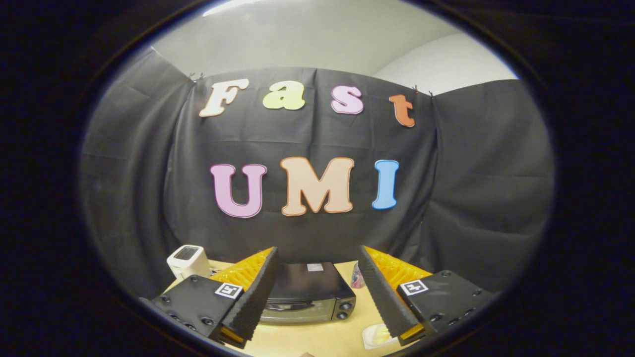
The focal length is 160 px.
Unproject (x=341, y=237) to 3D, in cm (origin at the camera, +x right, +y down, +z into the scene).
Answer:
(10.7, 31.5, 80.9)

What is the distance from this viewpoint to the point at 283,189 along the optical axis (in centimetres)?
74.8

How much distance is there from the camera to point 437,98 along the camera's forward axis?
0.82 m

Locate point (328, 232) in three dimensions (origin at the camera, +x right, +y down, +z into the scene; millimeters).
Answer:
(36, 279, 793)

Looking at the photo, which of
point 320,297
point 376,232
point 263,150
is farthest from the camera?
point 376,232

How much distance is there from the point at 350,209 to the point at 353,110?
618mm

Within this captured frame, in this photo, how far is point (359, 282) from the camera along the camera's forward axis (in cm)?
55.6

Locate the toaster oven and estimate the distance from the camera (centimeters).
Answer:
[307,292], 33.5 centimeters

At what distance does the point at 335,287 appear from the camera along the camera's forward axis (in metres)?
0.36

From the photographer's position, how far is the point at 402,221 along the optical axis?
2.879 ft

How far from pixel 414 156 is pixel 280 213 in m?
0.87

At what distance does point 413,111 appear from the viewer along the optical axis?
0.88 metres

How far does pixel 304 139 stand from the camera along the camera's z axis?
75.2 cm

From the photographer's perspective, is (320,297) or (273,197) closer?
(320,297)

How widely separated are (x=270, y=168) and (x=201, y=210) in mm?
479

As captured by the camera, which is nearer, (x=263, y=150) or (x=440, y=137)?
(x=263, y=150)

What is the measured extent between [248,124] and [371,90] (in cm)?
76.3

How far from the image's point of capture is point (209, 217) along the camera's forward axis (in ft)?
2.29
